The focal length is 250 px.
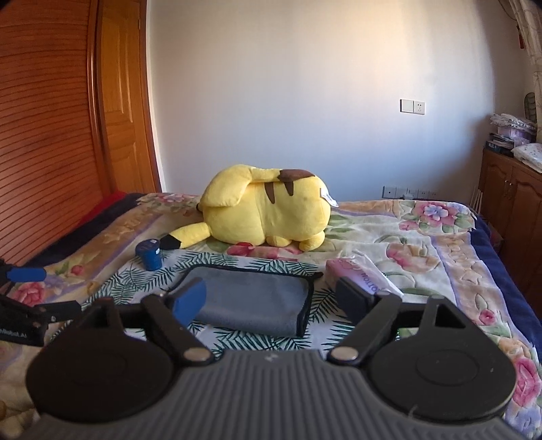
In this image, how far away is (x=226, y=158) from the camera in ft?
5.68

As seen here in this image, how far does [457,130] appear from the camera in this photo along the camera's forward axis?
120.6 cm

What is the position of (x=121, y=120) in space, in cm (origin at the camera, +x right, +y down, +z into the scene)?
(-104.3, -70.5, 139.7)

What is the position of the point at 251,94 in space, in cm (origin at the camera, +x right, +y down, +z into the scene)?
(-13.8, -83.3, 148.1)

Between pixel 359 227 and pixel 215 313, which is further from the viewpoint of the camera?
pixel 359 227

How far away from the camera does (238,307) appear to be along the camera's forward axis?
448 mm

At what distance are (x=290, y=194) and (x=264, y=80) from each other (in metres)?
1.13

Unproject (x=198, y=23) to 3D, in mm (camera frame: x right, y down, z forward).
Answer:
(-528, -1413, 1304)

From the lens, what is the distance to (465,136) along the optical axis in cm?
120.1

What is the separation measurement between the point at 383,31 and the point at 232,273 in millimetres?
1582

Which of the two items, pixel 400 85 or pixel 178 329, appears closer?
pixel 178 329

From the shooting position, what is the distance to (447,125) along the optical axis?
1217mm

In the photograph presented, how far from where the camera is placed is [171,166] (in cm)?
186.9

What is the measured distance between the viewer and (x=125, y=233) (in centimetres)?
73.4

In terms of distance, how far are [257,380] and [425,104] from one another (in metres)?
1.69

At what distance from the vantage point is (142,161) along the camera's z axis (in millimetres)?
1686

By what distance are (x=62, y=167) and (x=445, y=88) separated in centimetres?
199.6

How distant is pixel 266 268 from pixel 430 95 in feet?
4.79

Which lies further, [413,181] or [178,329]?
[413,181]

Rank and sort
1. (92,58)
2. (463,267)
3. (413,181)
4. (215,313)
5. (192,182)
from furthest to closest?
(192,182) > (413,181) > (92,58) > (463,267) > (215,313)

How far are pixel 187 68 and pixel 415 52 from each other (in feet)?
5.05

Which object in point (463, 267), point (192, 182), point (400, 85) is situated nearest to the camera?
point (463, 267)

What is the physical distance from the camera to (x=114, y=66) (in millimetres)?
1207
